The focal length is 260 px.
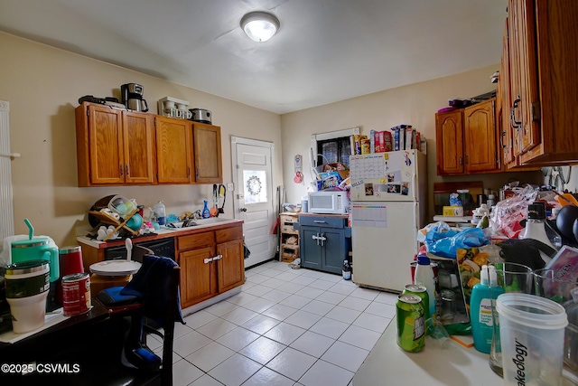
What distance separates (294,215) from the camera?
4.46 meters

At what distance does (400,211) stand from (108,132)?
3.20 m

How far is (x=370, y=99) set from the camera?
4004 millimetres

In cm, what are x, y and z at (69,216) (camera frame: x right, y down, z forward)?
(-212, 23, 248)

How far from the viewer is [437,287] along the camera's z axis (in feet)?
3.28

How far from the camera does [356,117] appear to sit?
4.16 metres

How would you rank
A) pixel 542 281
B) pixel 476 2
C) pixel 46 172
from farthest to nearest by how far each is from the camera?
pixel 46 172 > pixel 476 2 > pixel 542 281

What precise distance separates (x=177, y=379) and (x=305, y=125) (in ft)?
13.3

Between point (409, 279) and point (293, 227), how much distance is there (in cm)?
206

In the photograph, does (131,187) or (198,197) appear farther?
(198,197)

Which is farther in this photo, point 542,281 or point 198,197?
point 198,197

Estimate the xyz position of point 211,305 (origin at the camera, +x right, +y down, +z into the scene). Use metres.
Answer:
(-0.91, 1.32, 3.01)

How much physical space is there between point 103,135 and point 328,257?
10.4ft

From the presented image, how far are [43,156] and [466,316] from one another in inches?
130

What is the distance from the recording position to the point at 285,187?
5035 millimetres

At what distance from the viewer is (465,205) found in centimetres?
321

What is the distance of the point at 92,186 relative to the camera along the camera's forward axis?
2.46 meters

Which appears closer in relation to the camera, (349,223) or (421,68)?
(421,68)

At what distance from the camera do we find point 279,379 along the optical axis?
182cm

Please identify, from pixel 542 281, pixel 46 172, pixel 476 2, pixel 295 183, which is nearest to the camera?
pixel 542 281

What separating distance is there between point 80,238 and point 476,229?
3116 mm

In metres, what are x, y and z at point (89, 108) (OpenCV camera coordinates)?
(-1.83, -0.78, 2.36)

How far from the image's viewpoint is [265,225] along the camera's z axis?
15.2ft
